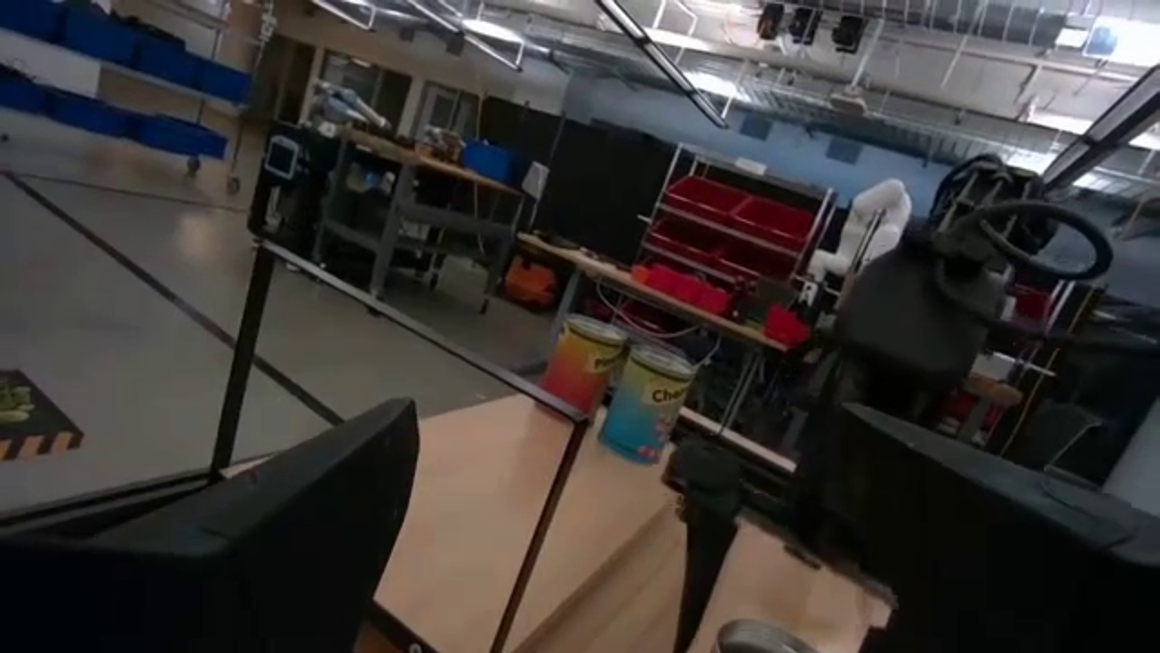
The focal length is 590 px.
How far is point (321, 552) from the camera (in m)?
0.07
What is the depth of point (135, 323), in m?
2.36
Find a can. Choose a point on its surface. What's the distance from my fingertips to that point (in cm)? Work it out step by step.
Where the fingertips would meet: at (638, 435), depth ≈ 11.0 cm
Can: at (658, 372), depth ≈ 56.1 cm
Forward = object depth - fingertip depth = 56.1 - 11.0 = 45.1 cm
Right of the fingertips ≈ 6.1 cm
Down from the fingertips ≈ 1.9 cm
Total distance = √(forward² + right² + down²) = √(45.1² + 6.1² + 1.9²) = 45.6 cm
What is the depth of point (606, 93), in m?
4.64
